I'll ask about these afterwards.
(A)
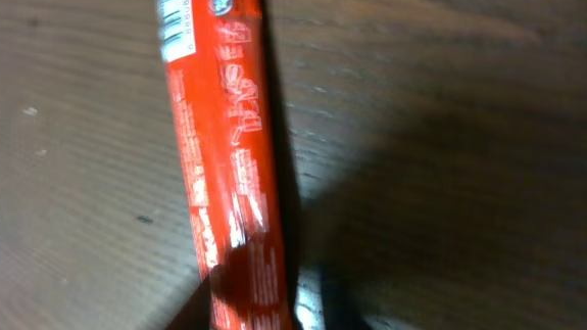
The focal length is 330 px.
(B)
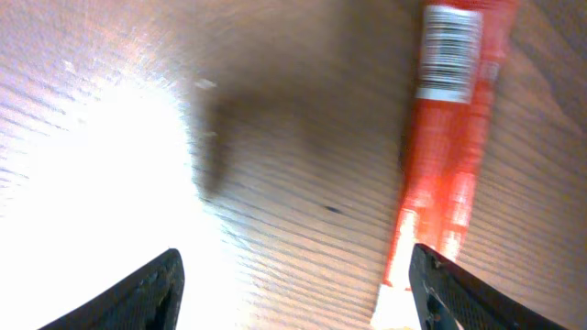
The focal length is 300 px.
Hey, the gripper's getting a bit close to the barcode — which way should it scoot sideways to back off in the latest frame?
left
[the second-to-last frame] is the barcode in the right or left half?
left
